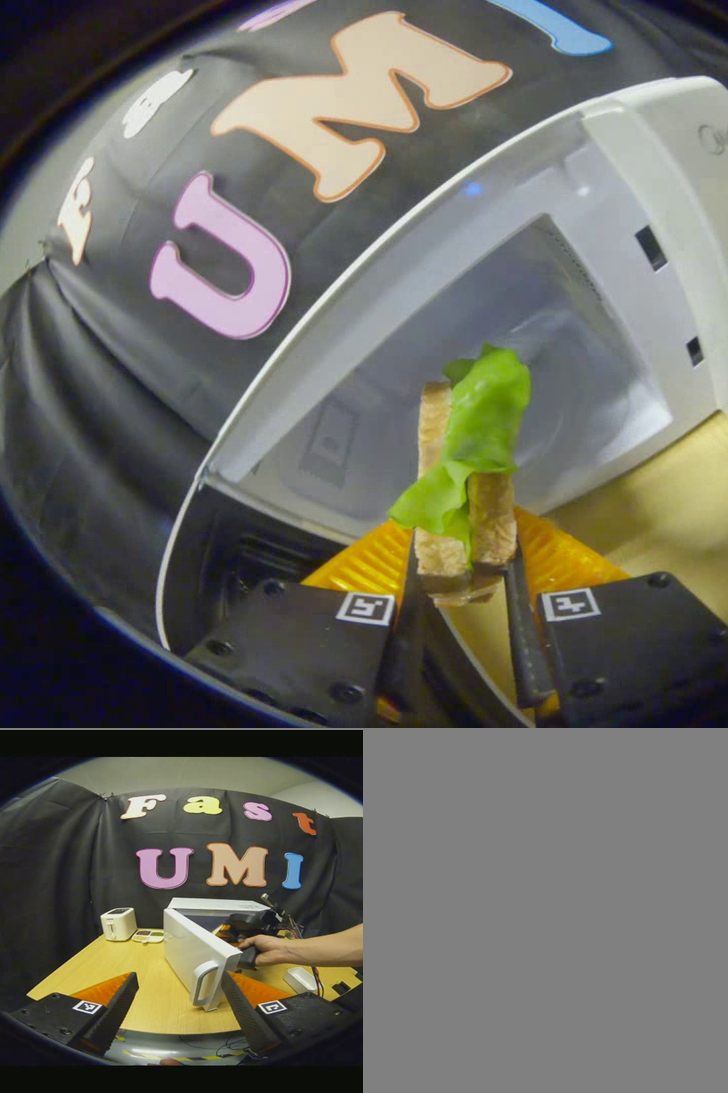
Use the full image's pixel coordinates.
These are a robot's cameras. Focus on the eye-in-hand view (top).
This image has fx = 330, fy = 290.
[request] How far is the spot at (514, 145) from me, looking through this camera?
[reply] Roughly 3.1 inches.
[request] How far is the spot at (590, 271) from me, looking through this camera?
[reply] Roughly 4.2 inches.
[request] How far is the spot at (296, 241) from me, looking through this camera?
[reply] Roughly 17.4 inches.
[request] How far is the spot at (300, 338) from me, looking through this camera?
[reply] Roughly 5.3 inches.
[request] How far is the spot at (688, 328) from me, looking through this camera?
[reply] Roughly 4.1 inches.
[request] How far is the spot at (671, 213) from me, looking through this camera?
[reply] Roughly 2.6 inches.
